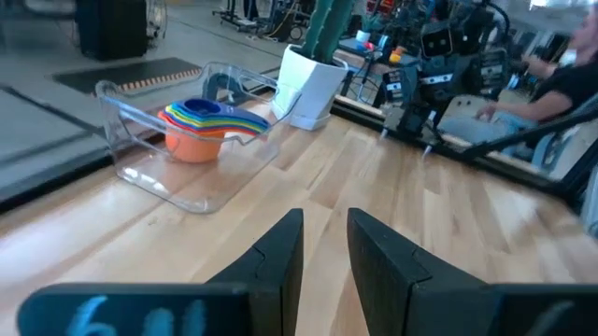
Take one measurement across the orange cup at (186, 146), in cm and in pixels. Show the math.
Actual size: about 7.2 cm
Endpoints: (166, 146), (219, 147)
Size in the image = sqrt((219 - 166)^2 + (147 - 146)^2) = 53 px
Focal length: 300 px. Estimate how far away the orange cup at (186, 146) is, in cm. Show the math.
Distance from the camera = focal length * actual size / size in the image = 300 * 7.2 / 53 = 40.8 cm
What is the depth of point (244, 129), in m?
0.445
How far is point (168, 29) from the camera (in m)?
4.287
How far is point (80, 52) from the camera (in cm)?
305.5
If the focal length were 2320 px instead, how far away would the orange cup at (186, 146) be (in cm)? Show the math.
Distance from the camera = focal length * actual size / size in the image = 2320 * 7.2 / 53 = 315.2 cm
